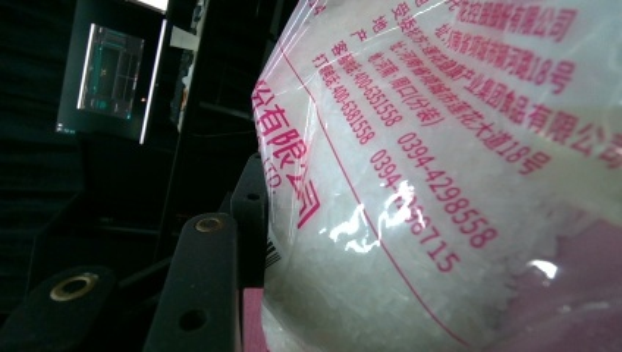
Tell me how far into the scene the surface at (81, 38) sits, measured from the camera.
134.2 centimeters
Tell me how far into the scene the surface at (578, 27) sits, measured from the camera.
6.7 centimeters
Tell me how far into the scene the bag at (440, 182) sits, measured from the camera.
6.7 centimeters
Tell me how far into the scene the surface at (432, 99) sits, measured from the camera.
7.9 centimeters
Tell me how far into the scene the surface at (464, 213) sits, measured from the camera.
6.2 centimeters
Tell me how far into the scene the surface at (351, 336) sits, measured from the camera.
7.1 centimeters
